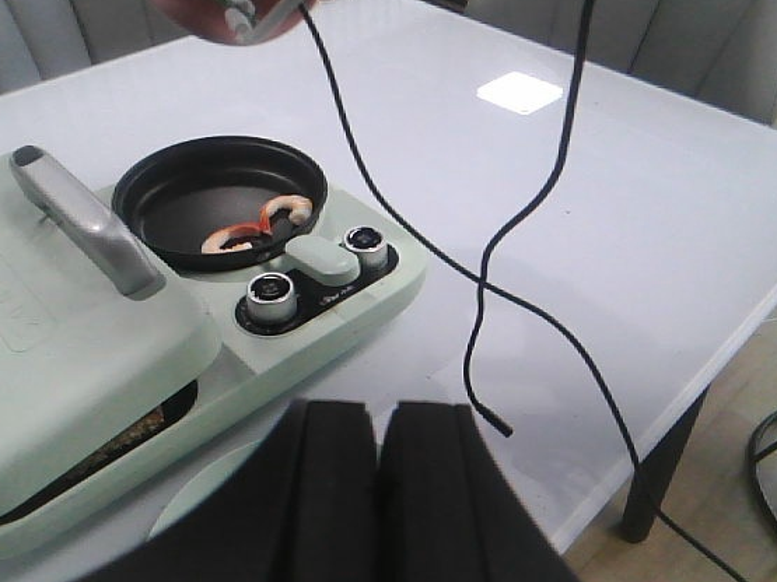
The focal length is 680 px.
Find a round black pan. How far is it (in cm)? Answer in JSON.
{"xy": [205, 185], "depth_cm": 59.7}
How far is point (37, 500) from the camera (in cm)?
36.2
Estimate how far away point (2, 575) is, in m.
0.394
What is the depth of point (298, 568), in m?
0.074
